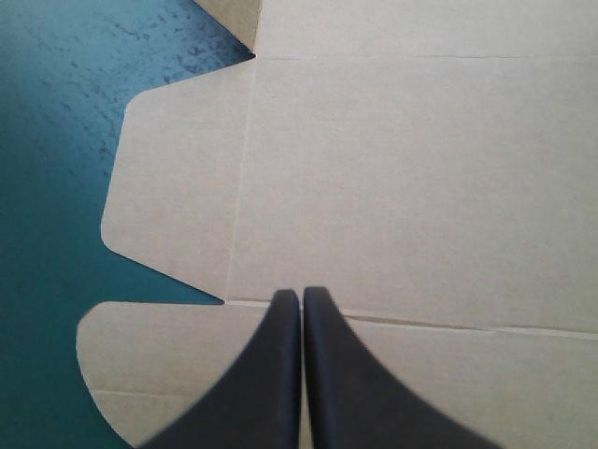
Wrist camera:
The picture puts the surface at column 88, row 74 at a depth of 37.2 centimetres.
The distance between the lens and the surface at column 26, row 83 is 37.6 centimetres.
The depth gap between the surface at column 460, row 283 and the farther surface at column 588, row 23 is 4.5 centimetres.
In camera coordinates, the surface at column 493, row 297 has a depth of 28.5 centimetres.
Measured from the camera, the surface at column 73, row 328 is 31.3 centimetres away.
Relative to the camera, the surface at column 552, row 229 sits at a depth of 29.3 centimetres.
